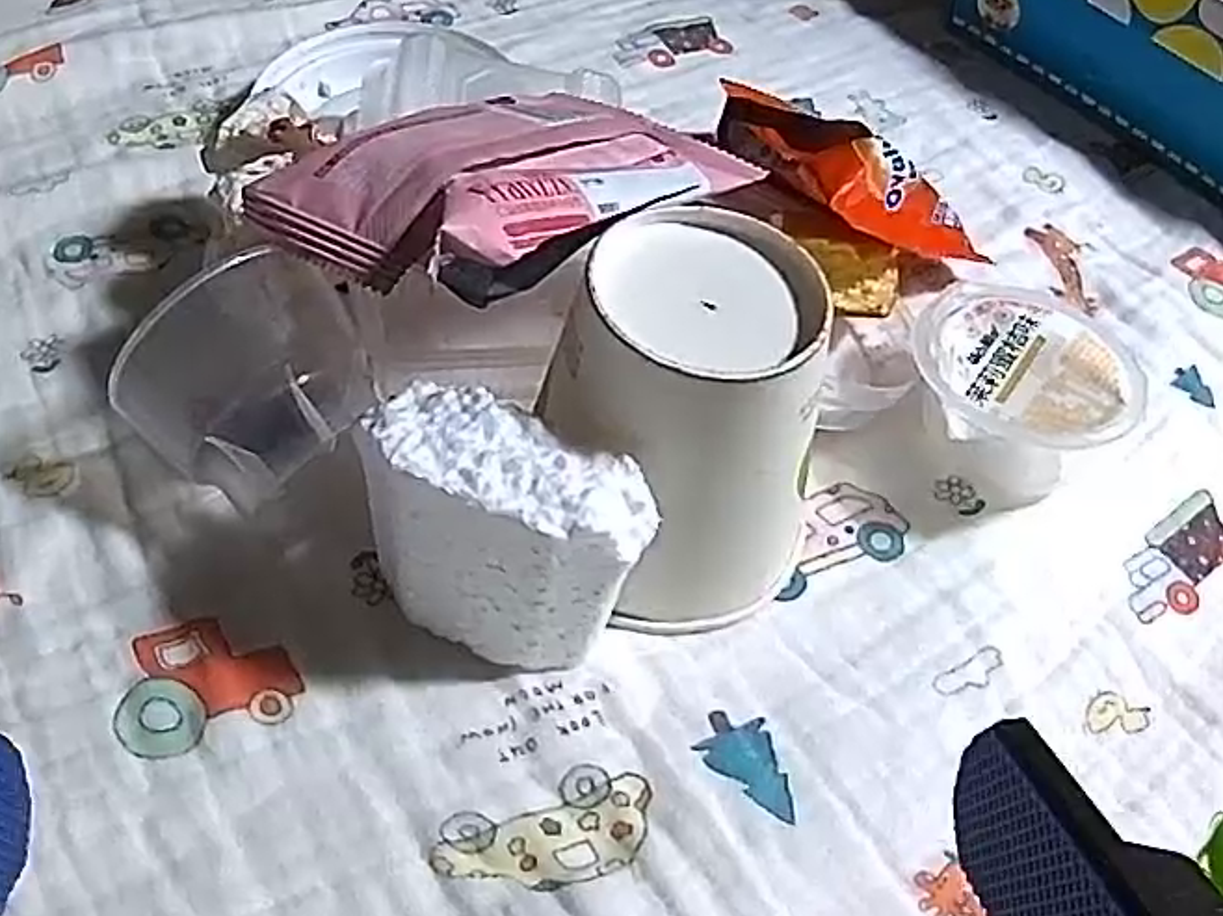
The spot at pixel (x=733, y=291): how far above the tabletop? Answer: 75 mm.
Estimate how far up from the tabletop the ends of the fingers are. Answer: 116 mm.
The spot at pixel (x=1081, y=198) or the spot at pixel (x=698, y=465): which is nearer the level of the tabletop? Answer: The spot at pixel (x=1081, y=198).
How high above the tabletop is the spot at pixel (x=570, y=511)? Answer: 59 mm.
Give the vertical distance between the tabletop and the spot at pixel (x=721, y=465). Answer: 57 mm.
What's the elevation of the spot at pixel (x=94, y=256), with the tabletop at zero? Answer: 0 mm.
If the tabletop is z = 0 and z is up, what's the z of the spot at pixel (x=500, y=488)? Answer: 59 mm.
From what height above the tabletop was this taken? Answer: 237 mm.
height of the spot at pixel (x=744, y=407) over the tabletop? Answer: 73 mm.
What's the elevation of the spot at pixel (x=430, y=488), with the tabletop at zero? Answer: 58 mm.
